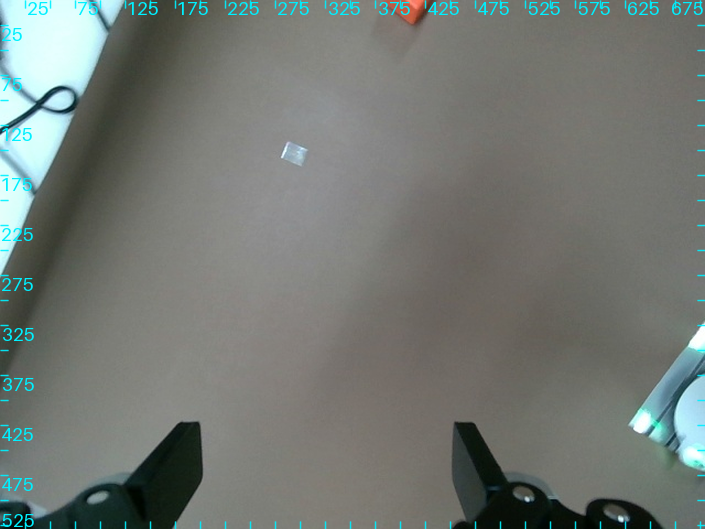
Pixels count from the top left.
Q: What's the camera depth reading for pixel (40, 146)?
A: Roughly 521 millimetres from the viewpoint.
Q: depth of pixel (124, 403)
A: Roughly 640 millimetres from the viewpoint.
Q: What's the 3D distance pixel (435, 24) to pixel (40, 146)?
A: That's roughly 522 millimetres.
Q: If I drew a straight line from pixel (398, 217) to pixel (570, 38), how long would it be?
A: Best guess: 323 millimetres.
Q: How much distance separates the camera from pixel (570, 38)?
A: I'd estimate 556 millimetres.
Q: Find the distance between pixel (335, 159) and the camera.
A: Somewhere near 581 millimetres.
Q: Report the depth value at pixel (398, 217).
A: 595 millimetres.
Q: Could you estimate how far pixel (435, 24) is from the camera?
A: 552 millimetres.
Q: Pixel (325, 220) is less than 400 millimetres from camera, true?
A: no
